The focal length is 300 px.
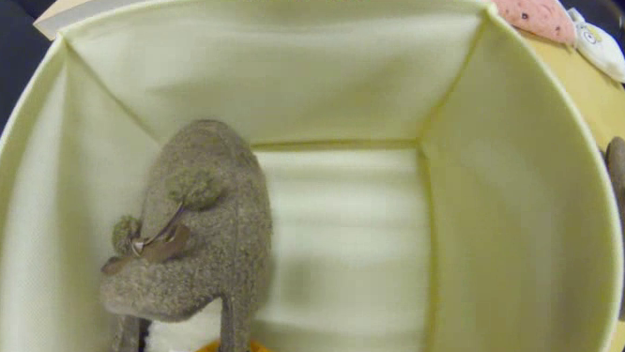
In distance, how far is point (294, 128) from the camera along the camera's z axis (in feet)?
0.64

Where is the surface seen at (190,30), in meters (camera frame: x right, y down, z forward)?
(-0.046, -0.073, 0.106)

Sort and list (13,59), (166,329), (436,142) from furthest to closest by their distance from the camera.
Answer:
(13,59), (436,142), (166,329)

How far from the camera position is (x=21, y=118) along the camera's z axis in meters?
0.07

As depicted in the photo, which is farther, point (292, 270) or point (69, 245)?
point (292, 270)

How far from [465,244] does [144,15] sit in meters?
0.20

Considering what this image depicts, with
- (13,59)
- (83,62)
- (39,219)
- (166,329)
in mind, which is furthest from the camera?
(13,59)

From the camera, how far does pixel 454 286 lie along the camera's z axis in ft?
0.53

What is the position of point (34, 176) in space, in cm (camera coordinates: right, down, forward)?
(-10.8, -0.4, 8.2)

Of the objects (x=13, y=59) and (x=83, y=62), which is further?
(x=13, y=59)

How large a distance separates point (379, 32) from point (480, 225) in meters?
0.12

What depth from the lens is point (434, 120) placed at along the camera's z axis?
0.624 ft

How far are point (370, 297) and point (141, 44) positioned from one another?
0.21 metres

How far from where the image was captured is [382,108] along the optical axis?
7.05 inches

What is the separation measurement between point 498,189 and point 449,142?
0.06 metres

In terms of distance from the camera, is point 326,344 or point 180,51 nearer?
point 180,51

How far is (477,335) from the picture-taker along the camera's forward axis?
0.398ft

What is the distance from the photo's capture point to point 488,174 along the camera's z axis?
137 millimetres

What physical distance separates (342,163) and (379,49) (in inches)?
4.50

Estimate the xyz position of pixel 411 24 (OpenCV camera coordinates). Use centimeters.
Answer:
(4.7, -7.6, 11.1)

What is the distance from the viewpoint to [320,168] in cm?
22.5

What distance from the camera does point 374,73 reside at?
0.478 ft

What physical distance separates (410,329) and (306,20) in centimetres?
21.5
